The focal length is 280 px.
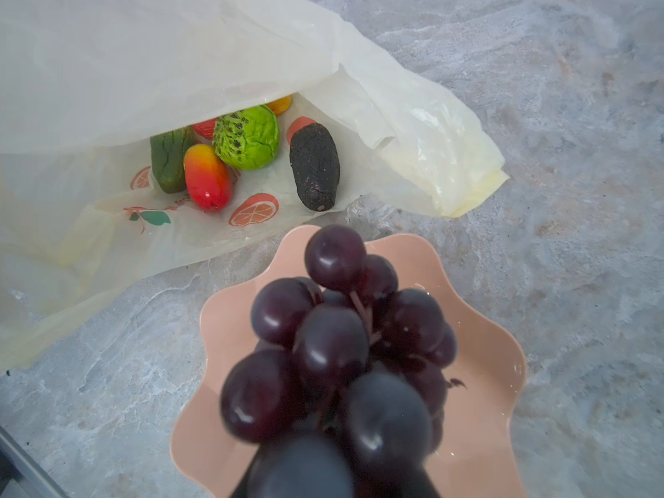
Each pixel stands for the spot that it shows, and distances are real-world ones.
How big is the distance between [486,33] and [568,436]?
407 millimetres

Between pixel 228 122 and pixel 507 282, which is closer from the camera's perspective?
pixel 507 282

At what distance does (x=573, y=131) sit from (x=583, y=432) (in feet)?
0.871

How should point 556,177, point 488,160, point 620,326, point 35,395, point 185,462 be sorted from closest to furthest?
point 488,160 → point 185,462 → point 620,326 → point 556,177 → point 35,395

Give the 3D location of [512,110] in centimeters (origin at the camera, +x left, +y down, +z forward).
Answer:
(-20.0, -14.3, 30.9)

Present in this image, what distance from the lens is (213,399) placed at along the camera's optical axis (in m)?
0.229

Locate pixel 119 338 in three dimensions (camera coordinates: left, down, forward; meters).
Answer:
(0.234, 0.093, 0.318)

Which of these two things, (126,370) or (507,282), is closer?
(507,282)

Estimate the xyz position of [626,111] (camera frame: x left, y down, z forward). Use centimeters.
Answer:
(-30.6, -13.3, 28.6)

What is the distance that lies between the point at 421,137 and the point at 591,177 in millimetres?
232

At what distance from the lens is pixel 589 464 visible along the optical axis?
0.706 feet

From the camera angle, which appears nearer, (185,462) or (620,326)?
(185,462)

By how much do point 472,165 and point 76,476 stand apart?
1.432 feet

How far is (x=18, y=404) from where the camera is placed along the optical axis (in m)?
0.318

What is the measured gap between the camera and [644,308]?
23.7 centimetres

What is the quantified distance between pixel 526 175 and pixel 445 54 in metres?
0.175

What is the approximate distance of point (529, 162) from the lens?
0.290 metres

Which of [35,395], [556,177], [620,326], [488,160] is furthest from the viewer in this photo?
[35,395]

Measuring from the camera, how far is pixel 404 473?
0.062 m

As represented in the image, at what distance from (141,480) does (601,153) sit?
54.1 centimetres

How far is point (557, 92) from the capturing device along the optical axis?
30.5 centimetres

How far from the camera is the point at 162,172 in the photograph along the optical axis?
32.4 centimetres

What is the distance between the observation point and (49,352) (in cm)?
32.9
